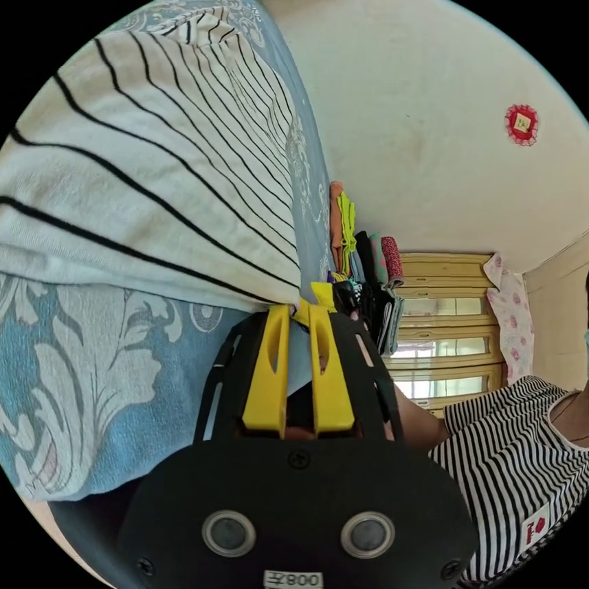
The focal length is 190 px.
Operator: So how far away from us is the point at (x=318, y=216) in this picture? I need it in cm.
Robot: The estimated depth of the point at (x=318, y=216) from the camera is 81.2 centimeters.
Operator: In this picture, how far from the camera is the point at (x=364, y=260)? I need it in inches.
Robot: The point at (x=364, y=260) has a depth from the camera of 68.5 inches.
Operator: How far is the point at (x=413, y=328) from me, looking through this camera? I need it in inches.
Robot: The point at (x=413, y=328) appears at a camera distance of 80.0 inches.
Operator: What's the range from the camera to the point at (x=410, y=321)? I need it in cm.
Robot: The distance between the lens and the point at (x=410, y=321) is 206.3 centimeters.
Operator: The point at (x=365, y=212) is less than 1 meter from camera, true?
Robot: No.
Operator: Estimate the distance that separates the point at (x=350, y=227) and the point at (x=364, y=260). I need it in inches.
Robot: Going straight from the point at (x=350, y=227) to the point at (x=364, y=260) covers 24.4 inches.
